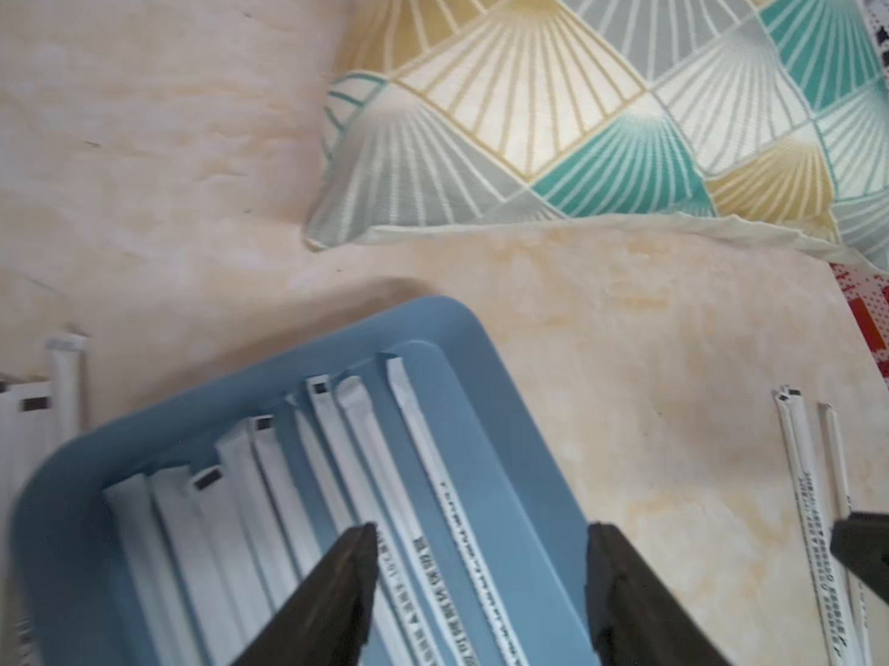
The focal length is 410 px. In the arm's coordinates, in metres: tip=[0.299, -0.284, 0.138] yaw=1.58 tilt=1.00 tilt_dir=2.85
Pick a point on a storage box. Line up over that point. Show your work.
Storage box: at (245, 378)
Where the gripper would land: (370, 543)
Offset right in the picture ≈ -0.065 m
Offset up in the picture ≈ 0.059 m
Picture right, in the arm's axes = (cos(yaw), sin(yaw)) = (cos(1.58), sin(1.58)) = (-0.009, 1.000)
Picture up, in the arm's axes = (-sin(yaw), cos(yaw)) = (-1.000, -0.009)
Move = offset right × picture right + offset up × picture up = -0.065 × (-0.009, 1.000) + 0.059 × (-1.000, -0.009) = (-0.058, -0.066) m
Goal = tip + move = (0.299, -0.284) + (-0.058, -0.066) = (0.241, -0.350) m
Length of the move = √((-0.058)² + (-0.066)²) = 0.088 m
Lined up to begin with (within 0.02 m)? 0.088 ≥ 0.02, so no
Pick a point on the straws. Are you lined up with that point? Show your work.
Straws: at (242, 493)
Where the gripper would land: (370, 543)
Offset right in the picture ≈ -0.059 m
Offset up in the picture ≈ 0.019 m
Picture right, in the arm's axes = (cos(yaw), sin(yaw)) = (cos(1.58), sin(1.58)) = (-0.009, 1.000)
Picture up, in the arm's axes = (-sin(yaw), cos(yaw)) = (-1.000, -0.009)
Move = offset right × picture right + offset up × picture up = -0.059 × (-0.009, 1.000) + 0.019 × (-1.000, -0.009) = (-0.018, -0.059) m
Goal = tip + move = (0.299, -0.284) + (-0.018, -0.059) = (0.281, -0.343) m
Length of the move = √((-0.018)² + (-0.059)²) = 0.062 m
Lined up (within 0.02 m)? 0.062 ≥ 0.02, so no
